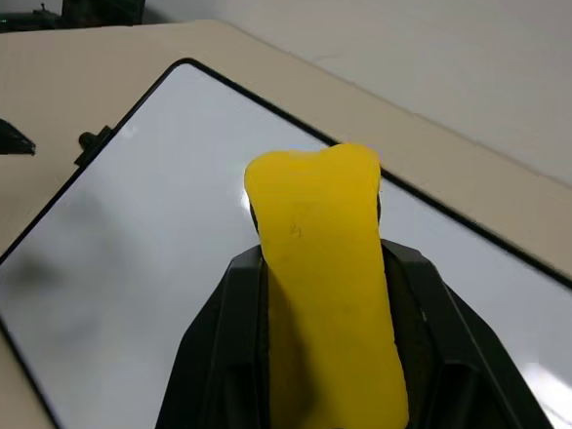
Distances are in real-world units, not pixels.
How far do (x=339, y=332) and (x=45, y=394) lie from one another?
6.01 inches

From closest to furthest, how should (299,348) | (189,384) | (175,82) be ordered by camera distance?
(189,384) → (299,348) → (175,82)

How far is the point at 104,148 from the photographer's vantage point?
0.209m

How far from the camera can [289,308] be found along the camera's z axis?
0.082m

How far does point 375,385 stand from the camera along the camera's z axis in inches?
3.01

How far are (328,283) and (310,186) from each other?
0.94 inches

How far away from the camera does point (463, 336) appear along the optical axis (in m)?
0.064

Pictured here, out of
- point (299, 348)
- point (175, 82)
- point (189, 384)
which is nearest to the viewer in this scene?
point (189, 384)

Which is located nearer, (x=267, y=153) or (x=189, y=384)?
(x=189, y=384)

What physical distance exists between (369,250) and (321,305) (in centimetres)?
1.6

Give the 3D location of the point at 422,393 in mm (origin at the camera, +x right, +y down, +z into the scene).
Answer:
(24, 32, 67)

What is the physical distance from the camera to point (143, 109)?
209 millimetres

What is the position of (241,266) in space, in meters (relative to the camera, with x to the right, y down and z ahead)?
(-0.010, 0.011, 0.084)

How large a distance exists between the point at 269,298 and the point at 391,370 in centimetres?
2.9

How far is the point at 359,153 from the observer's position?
3.94 inches

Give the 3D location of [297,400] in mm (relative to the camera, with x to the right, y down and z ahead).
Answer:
(2, 38, 78)

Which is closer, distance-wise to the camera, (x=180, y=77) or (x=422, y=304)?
(x=422, y=304)

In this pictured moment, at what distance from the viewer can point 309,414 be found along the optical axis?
7.7cm

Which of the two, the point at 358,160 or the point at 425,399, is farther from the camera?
the point at 358,160

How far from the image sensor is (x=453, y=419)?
0.213 ft

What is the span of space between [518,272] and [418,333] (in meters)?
0.079

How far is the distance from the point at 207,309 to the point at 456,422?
4.8cm

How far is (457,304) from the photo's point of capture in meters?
0.071
